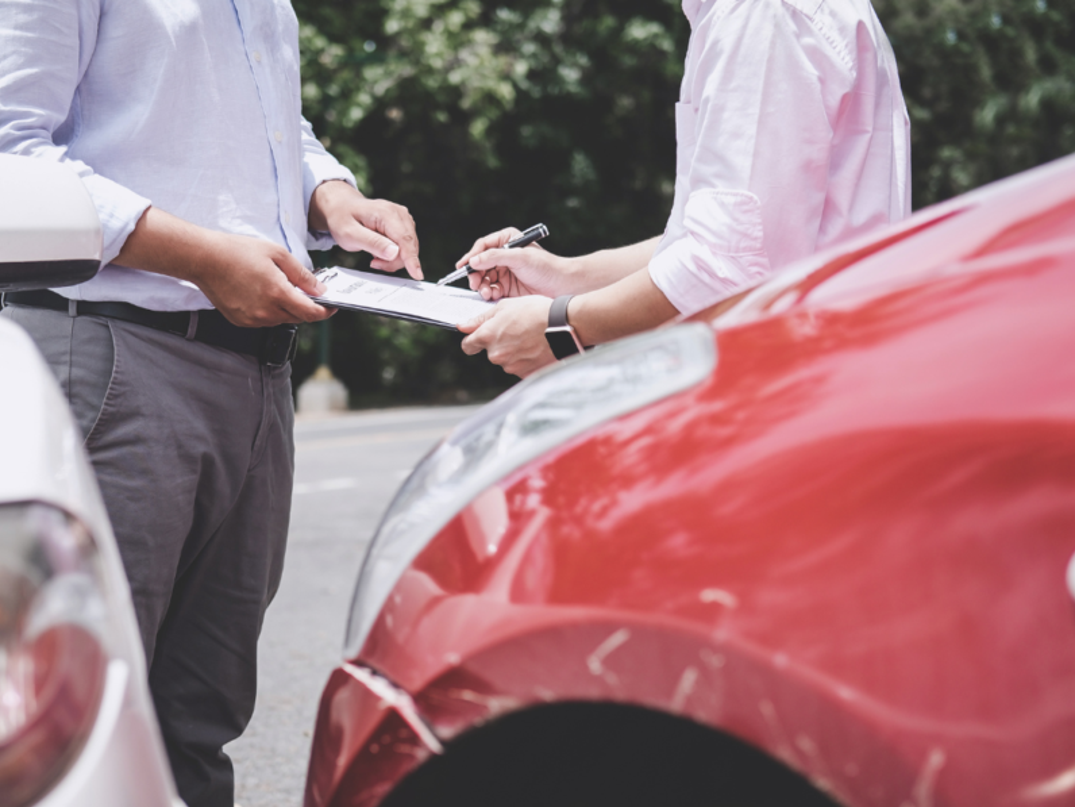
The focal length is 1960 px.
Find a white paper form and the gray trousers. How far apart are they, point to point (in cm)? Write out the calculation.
White paper form: at (399, 298), depth: about 246.2 cm
Gray trousers: at (185, 522), depth: about 251.4 cm
Difference in the image plane: about 39.4 cm
Depth difference = 251.4 - 246.2 = 5.2 cm
Distance = sqrt(difference in the image plane^2 + depth difference^2) = sqrt(39.4^2 + 5.2^2) = 39.7 cm
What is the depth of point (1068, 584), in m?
1.635
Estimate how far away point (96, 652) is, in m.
1.642
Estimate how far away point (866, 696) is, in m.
1.664
